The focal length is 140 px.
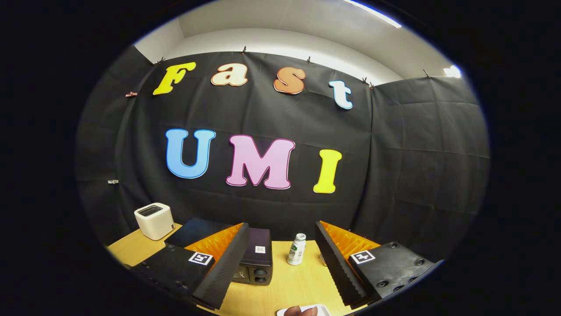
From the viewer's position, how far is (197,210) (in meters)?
0.699

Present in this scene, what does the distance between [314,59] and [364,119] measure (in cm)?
71.6

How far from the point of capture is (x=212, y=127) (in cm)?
71.7

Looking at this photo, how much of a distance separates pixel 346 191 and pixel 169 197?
45.98 inches

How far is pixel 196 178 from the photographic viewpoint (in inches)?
27.55

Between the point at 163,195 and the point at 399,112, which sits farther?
the point at 399,112

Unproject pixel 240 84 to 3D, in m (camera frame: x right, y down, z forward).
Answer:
(-0.275, -0.576, 0.746)

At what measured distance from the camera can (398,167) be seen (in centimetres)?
76.9

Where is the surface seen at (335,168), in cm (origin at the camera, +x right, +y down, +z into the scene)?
(32.4, 3.3, 88.0)

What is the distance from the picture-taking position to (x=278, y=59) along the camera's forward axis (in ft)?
2.558

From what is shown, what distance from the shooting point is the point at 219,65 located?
2.295 ft

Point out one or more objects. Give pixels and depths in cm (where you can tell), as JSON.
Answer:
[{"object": "wooden bench", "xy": [302, 285]}, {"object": "toaster oven", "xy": [256, 259], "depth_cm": 31.2}, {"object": "white cube-shaped appliance", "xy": [154, 220]}, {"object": "white plate", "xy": [322, 311]}, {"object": "small white bottle", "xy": [296, 249], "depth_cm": 45.3}]

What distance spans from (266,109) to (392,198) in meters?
1.069

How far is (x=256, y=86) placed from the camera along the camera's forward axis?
758mm

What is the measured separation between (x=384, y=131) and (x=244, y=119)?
3.287 ft

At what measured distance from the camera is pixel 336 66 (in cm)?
91.1
